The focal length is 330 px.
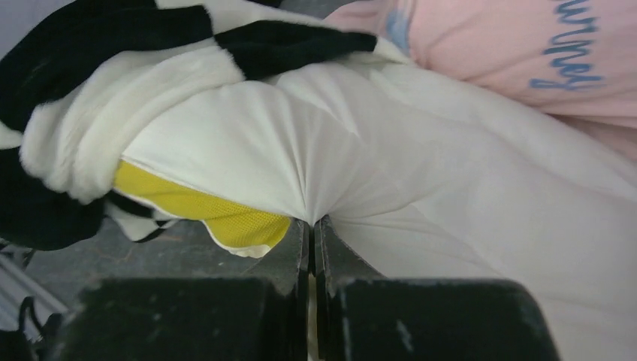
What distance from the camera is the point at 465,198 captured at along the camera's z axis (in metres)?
0.181

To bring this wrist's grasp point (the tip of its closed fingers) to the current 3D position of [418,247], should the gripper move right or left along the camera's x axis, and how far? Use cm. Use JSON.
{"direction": "right", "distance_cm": 5.3}

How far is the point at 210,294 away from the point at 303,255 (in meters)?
0.063

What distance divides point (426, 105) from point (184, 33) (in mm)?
163

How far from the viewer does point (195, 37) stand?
8.19 inches

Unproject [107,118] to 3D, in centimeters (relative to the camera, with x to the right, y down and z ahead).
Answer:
(-11.3, -3.4, 17.4)

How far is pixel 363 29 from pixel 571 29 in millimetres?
274

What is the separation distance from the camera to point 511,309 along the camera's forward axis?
32 mm

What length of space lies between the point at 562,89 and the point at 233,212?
0.294 metres

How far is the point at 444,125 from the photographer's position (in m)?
0.203

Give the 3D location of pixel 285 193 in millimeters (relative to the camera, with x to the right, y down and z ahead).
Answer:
(-13, 5, 142)

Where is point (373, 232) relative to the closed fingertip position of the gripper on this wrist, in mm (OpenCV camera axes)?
(30, 8, 11)

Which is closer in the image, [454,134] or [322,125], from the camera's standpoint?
[322,125]

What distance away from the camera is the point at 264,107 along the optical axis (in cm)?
16.7

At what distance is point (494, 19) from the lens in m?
0.272

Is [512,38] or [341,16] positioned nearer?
[512,38]

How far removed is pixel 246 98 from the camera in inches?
6.76

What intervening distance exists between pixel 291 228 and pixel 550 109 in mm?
309

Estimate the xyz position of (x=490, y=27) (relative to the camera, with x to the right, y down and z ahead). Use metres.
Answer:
(0.150, -0.133, 0.277)

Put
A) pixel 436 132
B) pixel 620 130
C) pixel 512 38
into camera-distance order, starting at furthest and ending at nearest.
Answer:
pixel 620 130 > pixel 512 38 > pixel 436 132

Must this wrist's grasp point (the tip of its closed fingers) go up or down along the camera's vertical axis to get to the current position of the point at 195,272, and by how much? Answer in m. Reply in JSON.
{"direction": "down", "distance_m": 0.109}

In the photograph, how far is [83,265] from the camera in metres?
0.521

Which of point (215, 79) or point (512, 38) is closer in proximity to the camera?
point (215, 79)

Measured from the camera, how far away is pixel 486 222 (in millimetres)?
178

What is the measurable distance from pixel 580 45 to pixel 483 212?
176 mm

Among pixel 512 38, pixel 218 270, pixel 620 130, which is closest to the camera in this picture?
pixel 512 38

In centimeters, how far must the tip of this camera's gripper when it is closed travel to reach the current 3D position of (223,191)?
4.4
